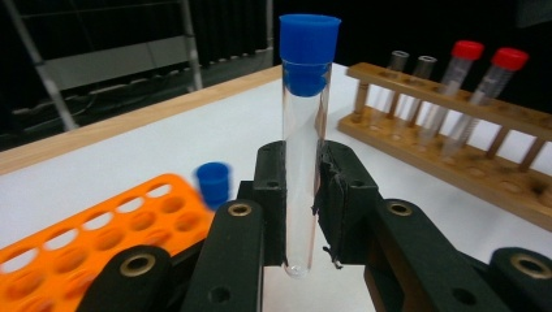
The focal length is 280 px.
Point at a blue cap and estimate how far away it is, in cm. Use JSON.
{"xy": [307, 29], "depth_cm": 6.1}
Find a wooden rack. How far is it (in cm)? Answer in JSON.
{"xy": [503, 181], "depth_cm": 28.1}
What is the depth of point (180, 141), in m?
0.360
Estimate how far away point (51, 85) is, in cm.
132.6
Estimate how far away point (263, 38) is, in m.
2.561
